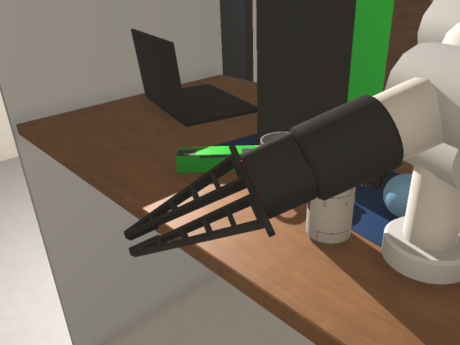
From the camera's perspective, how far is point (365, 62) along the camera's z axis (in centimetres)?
339.6

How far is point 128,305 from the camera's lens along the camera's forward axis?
5.123ft

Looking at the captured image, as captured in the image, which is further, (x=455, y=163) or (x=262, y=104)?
(x=262, y=104)

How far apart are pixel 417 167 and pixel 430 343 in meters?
0.189

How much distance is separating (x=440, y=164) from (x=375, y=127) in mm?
150

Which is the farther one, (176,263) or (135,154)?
(176,263)

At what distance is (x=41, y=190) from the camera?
3.931 feet

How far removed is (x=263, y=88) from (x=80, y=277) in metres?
0.943

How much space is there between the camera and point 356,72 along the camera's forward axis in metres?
3.488

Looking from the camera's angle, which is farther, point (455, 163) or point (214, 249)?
point (214, 249)

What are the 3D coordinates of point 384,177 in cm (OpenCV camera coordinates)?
(27.0, 0.9, 72.9)

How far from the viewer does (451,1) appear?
0.420 meters

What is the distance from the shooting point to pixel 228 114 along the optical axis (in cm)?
107.4

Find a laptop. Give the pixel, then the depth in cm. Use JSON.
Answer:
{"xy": [169, 87], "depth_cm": 104.2}

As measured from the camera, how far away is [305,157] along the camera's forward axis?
0.340m

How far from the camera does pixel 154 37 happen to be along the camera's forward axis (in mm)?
1021

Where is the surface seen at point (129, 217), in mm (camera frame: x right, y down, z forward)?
(-347, 156, 1443)

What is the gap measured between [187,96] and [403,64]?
910mm
